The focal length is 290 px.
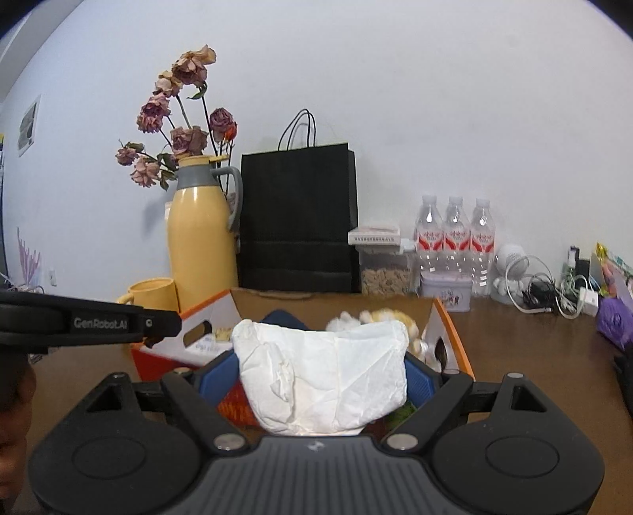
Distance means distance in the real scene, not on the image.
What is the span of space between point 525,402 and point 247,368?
107mm

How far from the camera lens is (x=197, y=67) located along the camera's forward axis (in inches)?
15.07

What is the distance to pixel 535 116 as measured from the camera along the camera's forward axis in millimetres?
478

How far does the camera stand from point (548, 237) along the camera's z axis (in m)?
0.551

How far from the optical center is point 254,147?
68.6 centimetres

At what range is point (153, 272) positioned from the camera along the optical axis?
876mm

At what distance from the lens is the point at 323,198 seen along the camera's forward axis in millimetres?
569

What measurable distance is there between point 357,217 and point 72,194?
4.040 ft

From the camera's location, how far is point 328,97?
60.7 centimetres

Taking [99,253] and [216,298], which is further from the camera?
[99,253]

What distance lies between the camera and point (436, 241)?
23.14 inches

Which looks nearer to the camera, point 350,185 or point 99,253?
point 350,185

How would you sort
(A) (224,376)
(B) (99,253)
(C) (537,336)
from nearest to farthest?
(A) (224,376)
(C) (537,336)
(B) (99,253)

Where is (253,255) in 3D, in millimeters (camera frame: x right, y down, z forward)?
(-142, -66, 641)

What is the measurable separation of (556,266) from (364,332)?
28.48 inches

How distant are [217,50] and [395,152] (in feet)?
2.030

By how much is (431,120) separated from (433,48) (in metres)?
0.209

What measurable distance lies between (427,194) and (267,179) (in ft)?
1.180

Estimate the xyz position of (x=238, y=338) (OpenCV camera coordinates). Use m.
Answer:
(-0.035, 0.024, 0.127)

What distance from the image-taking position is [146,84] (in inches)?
28.11

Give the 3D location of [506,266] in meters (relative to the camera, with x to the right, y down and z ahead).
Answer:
(0.410, -0.040, 0.541)

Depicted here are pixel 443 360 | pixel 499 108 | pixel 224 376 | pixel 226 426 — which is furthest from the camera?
pixel 499 108

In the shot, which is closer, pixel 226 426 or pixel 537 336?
pixel 226 426
